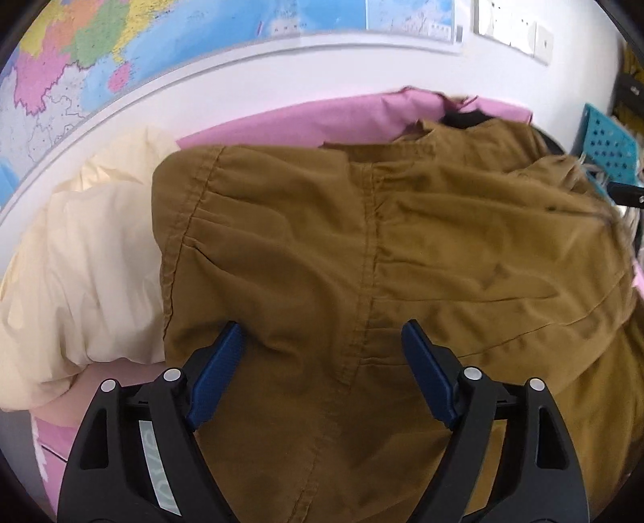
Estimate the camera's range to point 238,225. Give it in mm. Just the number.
116
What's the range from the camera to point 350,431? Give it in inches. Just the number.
4.1
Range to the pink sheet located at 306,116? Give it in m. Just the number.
0.252
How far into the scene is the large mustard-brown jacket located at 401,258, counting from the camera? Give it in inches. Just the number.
5.1
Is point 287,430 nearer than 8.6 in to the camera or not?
yes
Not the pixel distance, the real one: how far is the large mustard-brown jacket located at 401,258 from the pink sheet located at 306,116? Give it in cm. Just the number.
21.4
